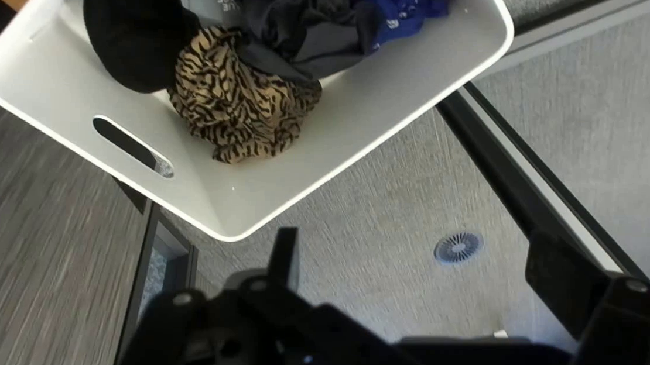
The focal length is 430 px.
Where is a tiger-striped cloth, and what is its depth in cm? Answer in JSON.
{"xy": [238, 103], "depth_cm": 47.5}
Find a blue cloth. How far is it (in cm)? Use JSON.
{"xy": [403, 0], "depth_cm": 45.1}
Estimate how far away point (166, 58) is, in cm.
46.3
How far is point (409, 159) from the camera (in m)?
1.56
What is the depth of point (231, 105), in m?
0.48
